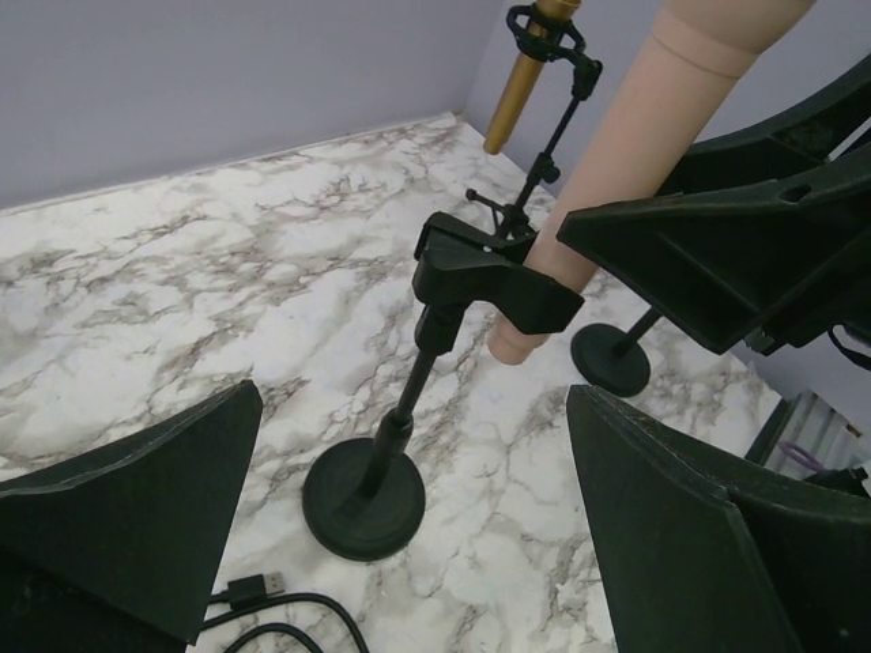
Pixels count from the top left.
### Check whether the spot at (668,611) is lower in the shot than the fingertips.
yes

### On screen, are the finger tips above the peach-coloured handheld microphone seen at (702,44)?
no

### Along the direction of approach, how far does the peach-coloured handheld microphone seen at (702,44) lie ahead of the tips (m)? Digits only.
0.097

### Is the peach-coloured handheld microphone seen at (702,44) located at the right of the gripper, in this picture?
yes

